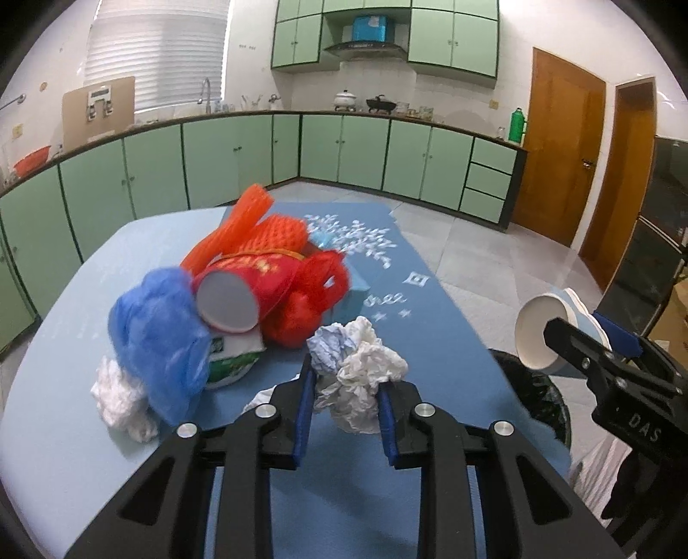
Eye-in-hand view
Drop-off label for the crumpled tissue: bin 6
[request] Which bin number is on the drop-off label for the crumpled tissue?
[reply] The label says bin 6.
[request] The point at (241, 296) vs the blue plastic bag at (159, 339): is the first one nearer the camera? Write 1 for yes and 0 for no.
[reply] 0
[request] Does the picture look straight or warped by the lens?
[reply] Warped, with a wide-angle curve
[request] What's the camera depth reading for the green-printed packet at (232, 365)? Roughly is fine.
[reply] 171 millimeters
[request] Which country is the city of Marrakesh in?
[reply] Morocco
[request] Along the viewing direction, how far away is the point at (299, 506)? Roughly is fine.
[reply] 114 millimeters
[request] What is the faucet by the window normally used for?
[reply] Running water for washing
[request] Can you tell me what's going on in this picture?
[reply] Black robot grippers reach over a blue-covered table piled with crumpled tissue, plastic bags and other clutter, in a kitchen with green cabinets.
